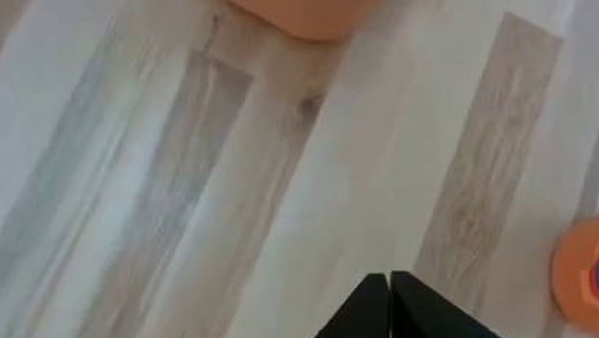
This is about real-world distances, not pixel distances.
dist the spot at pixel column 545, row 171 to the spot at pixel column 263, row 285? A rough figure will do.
I'd say 8 inches.
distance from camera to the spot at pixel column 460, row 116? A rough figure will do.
Around 12 inches.
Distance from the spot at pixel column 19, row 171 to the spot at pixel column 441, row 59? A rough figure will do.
10 inches
